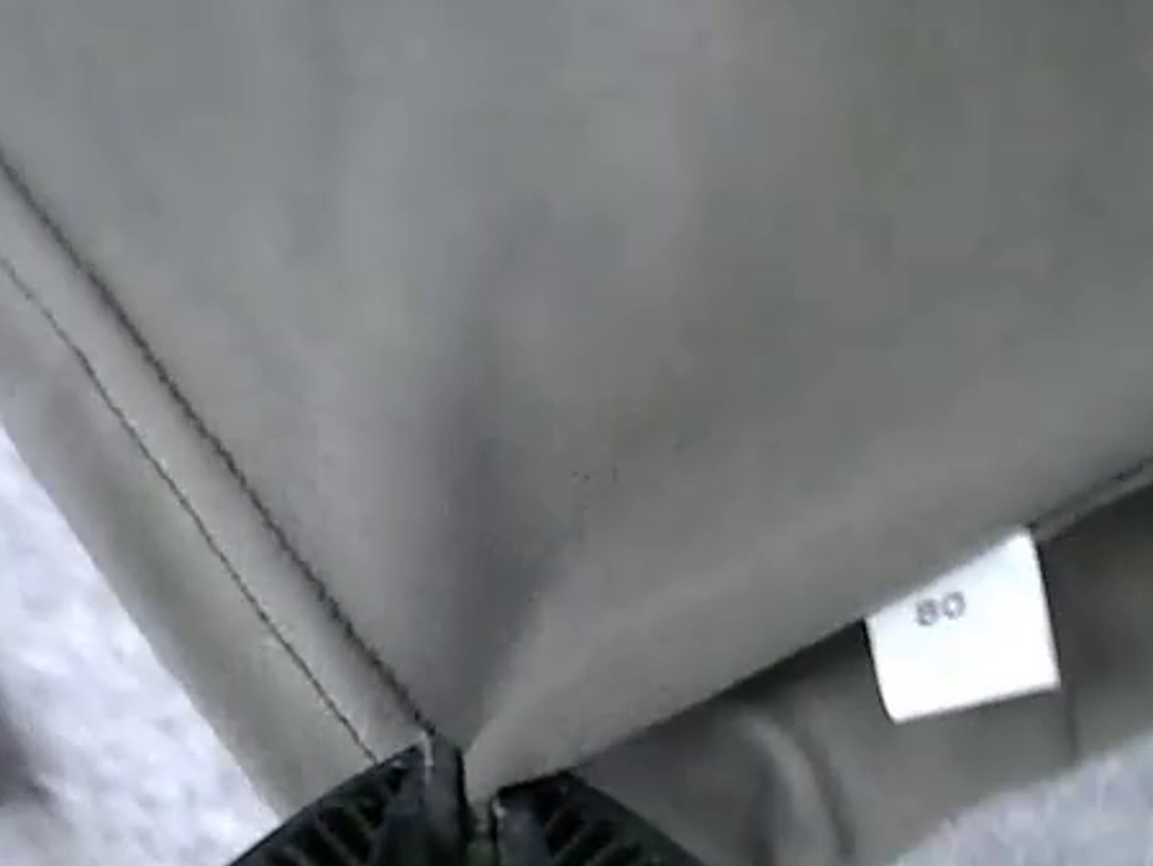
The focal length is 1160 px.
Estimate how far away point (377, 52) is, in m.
0.142
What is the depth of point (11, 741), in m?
0.158
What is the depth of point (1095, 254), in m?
0.141
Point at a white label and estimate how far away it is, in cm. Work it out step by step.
Location: (962, 623)
Endpoints: (872, 647), (1047, 608)
Size in pixels = √((1047 − 872)² + (647 − 608)²) = 179 px
True size ≈ 2.1 cm
Distance = focal length × true size / size in pixels = 1160 × 2.1 / 179 = 13.6 cm
